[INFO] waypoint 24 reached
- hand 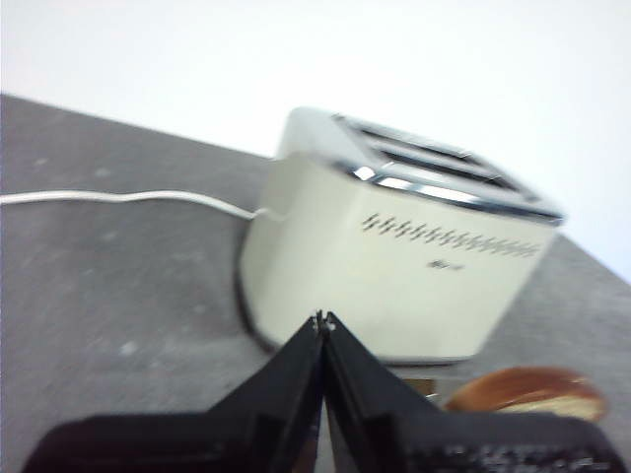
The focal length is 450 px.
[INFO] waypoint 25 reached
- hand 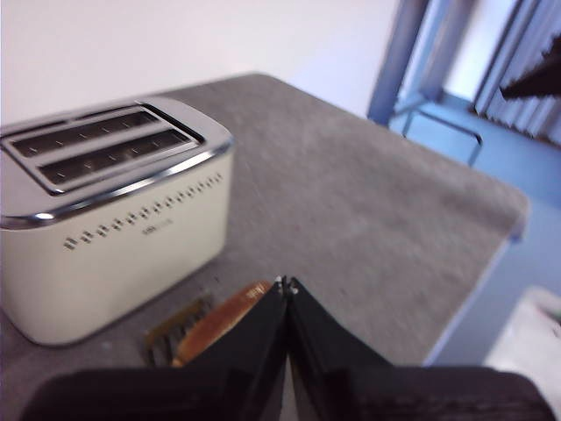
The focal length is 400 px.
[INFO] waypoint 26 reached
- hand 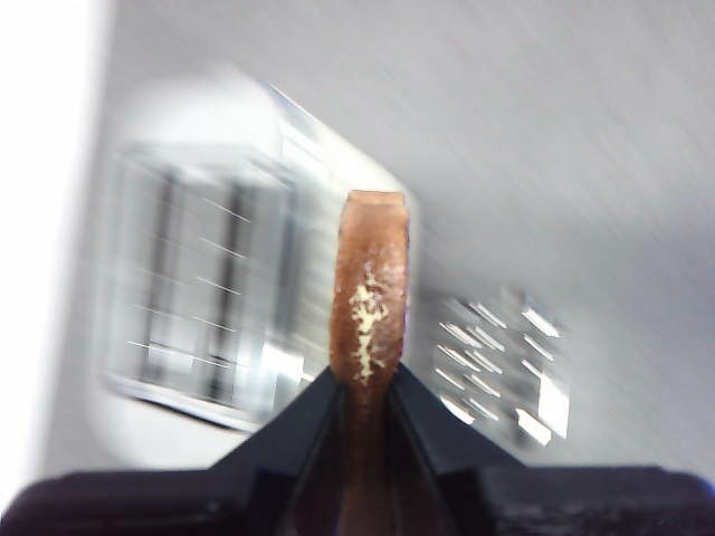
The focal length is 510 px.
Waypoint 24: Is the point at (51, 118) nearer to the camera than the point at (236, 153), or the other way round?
For the point at (236, 153) versus the point at (51, 118), closer to the camera is the point at (51, 118).
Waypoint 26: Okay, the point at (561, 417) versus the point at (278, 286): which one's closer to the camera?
Between the point at (561, 417) and the point at (278, 286), the one closer to the camera is the point at (278, 286).
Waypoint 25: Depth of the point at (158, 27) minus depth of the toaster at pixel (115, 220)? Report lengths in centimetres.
The depth gap between the toaster at pixel (115, 220) and the farther point at (158, 27) is 52.7 centimetres.
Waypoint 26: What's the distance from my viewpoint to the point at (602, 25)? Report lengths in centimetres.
The distance from the camera to the point at (602, 25) is 38.5 centimetres.
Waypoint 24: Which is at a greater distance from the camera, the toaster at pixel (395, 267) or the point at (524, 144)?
Between the toaster at pixel (395, 267) and the point at (524, 144), the greater distance from the camera belongs to the point at (524, 144).
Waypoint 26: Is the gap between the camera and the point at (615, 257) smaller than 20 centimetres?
no
